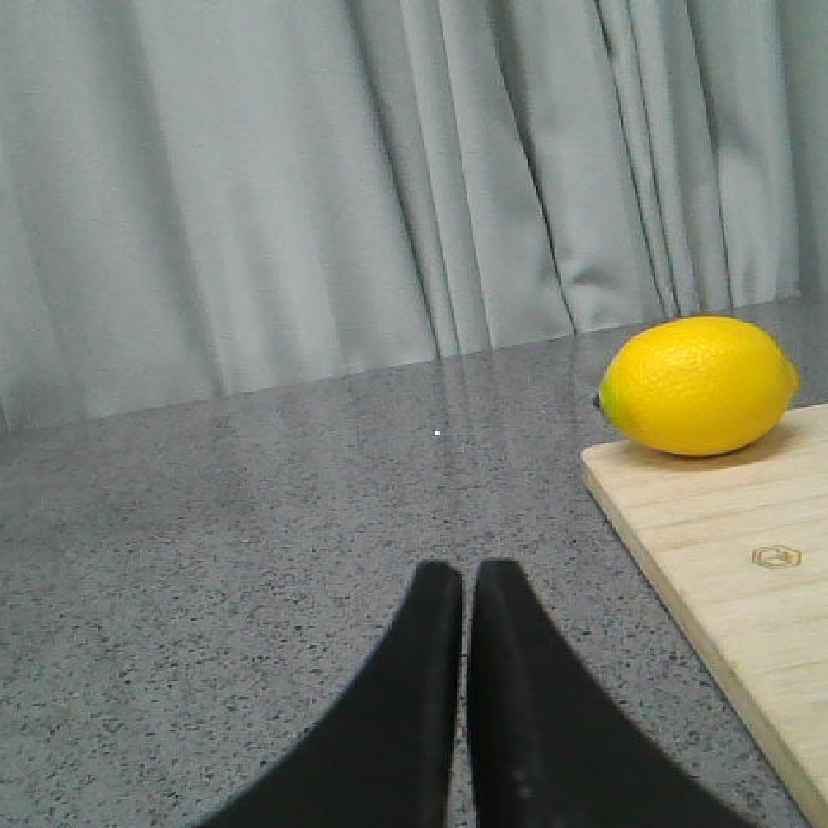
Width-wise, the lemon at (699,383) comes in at 9.0 centimetres.
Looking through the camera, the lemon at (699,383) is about 37.3 centimetres away.
